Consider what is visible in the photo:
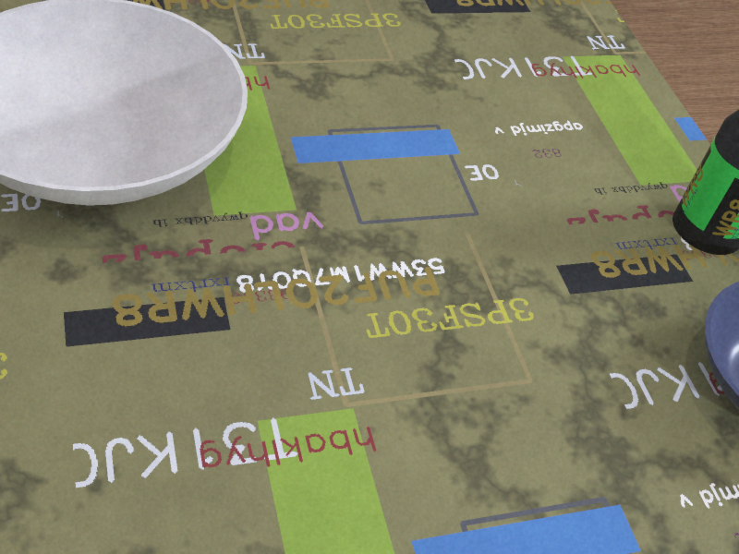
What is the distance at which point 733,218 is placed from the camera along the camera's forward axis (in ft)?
1.939

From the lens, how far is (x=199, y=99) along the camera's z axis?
2.011 feet

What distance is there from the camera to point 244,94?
0.578 m

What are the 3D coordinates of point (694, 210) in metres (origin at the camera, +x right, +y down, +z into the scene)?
(0.202, -0.041, 0.605)

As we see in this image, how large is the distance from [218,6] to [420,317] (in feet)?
1.019

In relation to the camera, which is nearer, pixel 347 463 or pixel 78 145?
pixel 347 463

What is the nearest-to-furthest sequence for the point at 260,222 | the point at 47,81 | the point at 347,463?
the point at 347,463, the point at 260,222, the point at 47,81

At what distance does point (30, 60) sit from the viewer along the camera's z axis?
60.9cm

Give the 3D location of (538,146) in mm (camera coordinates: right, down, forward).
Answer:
(115, -89, 660)

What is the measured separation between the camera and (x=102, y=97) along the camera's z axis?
2.028 ft

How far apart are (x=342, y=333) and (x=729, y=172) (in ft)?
0.818

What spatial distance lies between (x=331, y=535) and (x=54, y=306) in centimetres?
19.1

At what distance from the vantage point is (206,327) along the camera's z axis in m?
0.515

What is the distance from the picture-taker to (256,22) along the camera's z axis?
2.312 ft

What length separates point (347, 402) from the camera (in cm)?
49.8

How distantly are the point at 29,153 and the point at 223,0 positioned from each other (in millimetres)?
215

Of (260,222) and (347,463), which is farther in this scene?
(260,222)

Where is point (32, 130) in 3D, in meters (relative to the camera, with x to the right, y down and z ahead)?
(-0.204, -0.089, 0.588)

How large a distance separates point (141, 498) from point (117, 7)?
0.330 metres

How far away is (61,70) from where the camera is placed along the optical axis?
24.33 inches

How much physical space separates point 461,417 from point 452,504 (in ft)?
0.167

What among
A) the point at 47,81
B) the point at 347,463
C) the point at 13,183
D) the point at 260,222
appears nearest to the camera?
the point at 347,463
